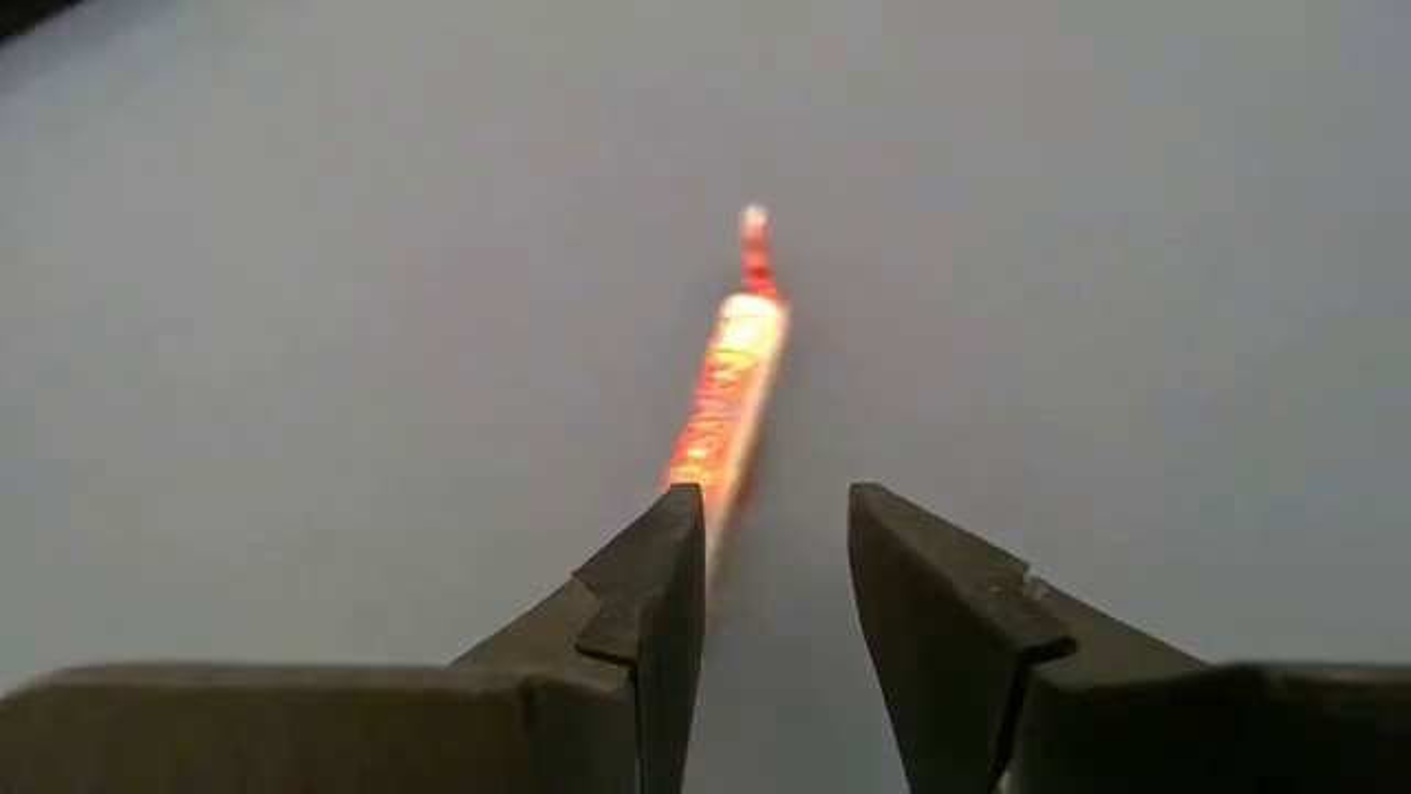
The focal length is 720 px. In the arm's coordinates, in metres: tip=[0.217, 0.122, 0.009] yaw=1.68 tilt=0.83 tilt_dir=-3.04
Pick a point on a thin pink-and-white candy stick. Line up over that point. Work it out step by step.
Thin pink-and-white candy stick: pixel (730, 398)
Spot straight below the gripper: (767, 563)
Error right in the picture ≈ -0.006 m
Error up in the picture ≈ 0.028 m
Picture right, in the arm's axes = (cos(yaw), sin(yaw)) = (cos(1.68), sin(1.68)) = (-0.109, 0.994)
Picture up, in the arm's axes = (-sin(yaw), cos(yaw)) = (-0.994, -0.109)
Move = error right × picture right + error up × picture up = -0.006 × (-0.109, 0.994) + 0.028 × (-0.994, -0.109) = (-0.027, -0.009) m
Target = tip + move = (0.217, 0.122) + (-0.027, -0.009) = (0.190, 0.113) m
Length of the move = √((-0.027)² + (-0.009)²) = 0.028 m
Lined up to begin with (within 0.02 m)? 0.028 ≥ 0.02, so no
